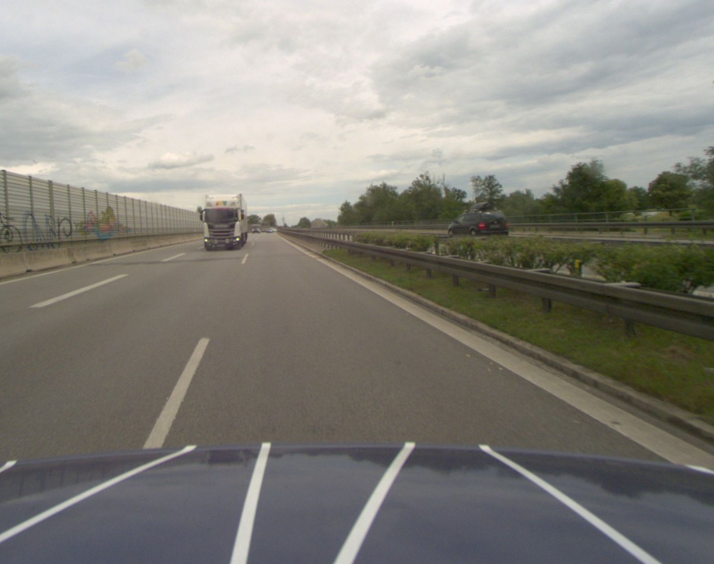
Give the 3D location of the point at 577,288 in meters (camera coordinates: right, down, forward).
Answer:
(3.31, 0.03, 7.63)

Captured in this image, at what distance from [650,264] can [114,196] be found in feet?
99.9

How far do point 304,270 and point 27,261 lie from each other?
35.7ft

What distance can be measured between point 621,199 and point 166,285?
49273 millimetres

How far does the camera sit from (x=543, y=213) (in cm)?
5044

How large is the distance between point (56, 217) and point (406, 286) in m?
18.9

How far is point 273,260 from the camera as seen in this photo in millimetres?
19413

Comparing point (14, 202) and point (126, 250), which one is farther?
point (126, 250)

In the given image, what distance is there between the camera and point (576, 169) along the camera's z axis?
160 feet

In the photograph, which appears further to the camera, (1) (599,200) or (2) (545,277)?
(1) (599,200)

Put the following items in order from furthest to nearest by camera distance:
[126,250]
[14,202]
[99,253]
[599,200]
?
[599,200]
[126,250]
[99,253]
[14,202]

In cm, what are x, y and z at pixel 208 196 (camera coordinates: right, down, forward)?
(-1066, -604, 2827)

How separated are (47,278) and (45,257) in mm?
2780

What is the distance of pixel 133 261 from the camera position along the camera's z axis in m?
20.4

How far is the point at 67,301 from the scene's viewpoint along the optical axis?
9.06 m

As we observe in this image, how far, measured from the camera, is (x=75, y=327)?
6.76 metres

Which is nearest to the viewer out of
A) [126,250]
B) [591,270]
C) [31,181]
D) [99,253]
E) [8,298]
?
[591,270]

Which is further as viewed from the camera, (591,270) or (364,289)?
(364,289)

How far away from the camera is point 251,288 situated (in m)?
11.0

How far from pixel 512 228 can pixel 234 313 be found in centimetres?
1754

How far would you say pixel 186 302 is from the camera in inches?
356

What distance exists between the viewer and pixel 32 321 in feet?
23.3

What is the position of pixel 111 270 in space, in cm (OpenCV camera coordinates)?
(-1028, -39, 1609)
